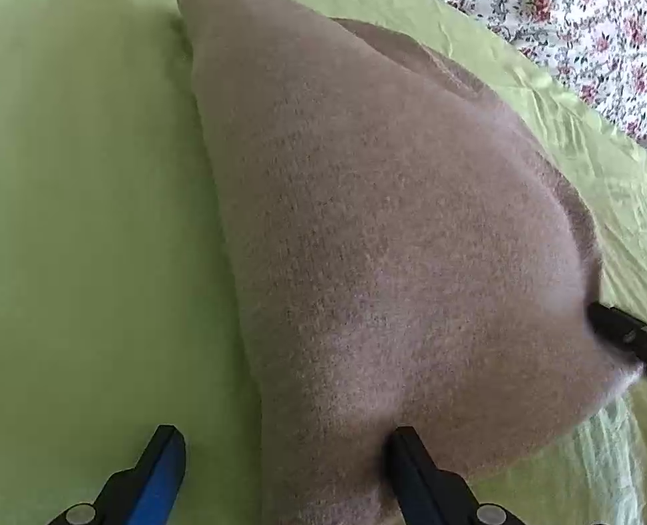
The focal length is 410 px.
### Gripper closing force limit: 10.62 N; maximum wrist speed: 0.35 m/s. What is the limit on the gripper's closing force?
The gripper's closing force is limited to 10.62 N.

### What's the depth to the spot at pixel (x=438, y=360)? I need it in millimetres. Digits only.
121

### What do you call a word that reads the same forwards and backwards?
A word that reads the same in both directions is called a palindrome.

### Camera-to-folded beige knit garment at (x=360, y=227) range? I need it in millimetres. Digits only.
121

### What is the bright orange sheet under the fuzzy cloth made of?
The sheet is green, not orange; its material isn't clear

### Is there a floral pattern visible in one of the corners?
Yes, in the top right

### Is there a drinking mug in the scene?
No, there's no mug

